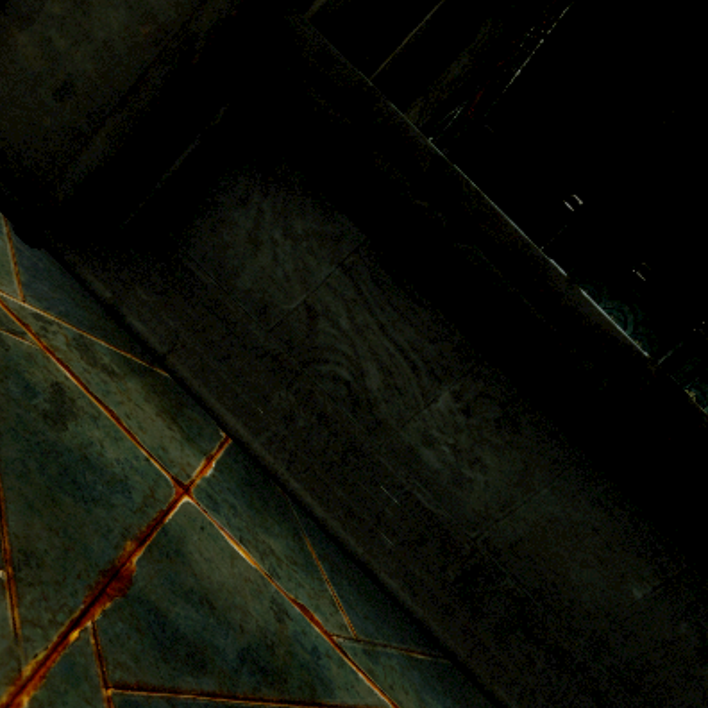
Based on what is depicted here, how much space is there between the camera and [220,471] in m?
1.52

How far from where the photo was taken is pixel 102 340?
1501 mm

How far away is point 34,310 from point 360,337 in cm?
89

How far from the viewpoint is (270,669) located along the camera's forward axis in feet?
3.88

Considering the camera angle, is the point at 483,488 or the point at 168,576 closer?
the point at 168,576

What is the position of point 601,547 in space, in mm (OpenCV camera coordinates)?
(719, 555, 1818)

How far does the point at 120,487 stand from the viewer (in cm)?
119

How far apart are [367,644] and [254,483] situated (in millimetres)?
474

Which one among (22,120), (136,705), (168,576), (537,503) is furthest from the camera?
(537,503)

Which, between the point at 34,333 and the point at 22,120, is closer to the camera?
the point at 34,333

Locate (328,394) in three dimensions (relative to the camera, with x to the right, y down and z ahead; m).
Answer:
(-0.09, 0.11, 1.78)

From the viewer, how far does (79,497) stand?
109cm

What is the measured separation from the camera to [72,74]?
144 centimetres

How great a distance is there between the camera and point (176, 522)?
4.10ft

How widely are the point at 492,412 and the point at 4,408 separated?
1269 mm

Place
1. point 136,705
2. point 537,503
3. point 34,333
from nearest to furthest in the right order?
point 136,705 → point 34,333 → point 537,503

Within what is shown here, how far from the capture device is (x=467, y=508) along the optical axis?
71.9 inches

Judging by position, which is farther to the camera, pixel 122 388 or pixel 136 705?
pixel 122 388

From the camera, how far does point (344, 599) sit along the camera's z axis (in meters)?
1.56

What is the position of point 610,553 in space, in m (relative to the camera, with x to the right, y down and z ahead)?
(0.74, 0.57, 1.82)

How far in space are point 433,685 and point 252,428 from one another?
0.80 m

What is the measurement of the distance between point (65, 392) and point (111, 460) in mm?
189

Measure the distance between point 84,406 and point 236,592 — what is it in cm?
52
